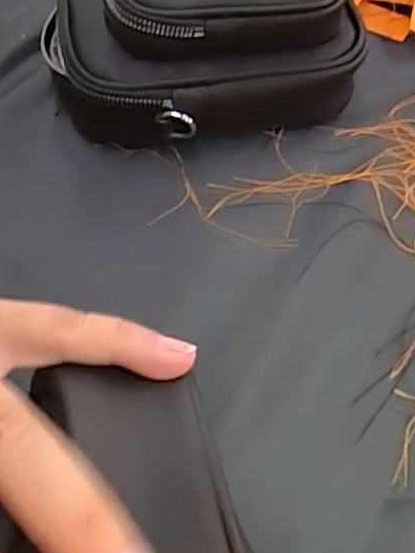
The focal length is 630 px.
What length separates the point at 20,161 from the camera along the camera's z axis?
37.1 centimetres

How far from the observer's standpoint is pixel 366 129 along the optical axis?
0.372m

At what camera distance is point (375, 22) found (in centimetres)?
42.4

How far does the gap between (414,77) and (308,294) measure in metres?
0.170

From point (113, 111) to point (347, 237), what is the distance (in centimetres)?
14.5

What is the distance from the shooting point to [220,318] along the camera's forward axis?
324 millimetres

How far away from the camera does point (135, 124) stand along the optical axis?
13.59 inches

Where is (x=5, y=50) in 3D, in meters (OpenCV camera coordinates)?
(-0.133, -0.149, 0.392)

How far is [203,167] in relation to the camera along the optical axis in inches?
14.38

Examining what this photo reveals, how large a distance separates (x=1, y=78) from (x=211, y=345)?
215 millimetres

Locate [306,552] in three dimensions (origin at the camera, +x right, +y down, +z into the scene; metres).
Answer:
(0.039, 0.106, 0.273)

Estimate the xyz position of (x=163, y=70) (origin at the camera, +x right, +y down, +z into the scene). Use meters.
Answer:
(-0.025, -0.115, 0.337)

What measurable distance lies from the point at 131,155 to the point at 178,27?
0.277ft

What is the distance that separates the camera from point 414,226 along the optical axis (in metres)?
0.350

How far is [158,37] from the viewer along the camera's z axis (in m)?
0.321

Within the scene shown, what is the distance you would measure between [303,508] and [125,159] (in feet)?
0.679

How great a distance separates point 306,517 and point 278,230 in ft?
0.460

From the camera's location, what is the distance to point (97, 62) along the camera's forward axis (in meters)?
0.337
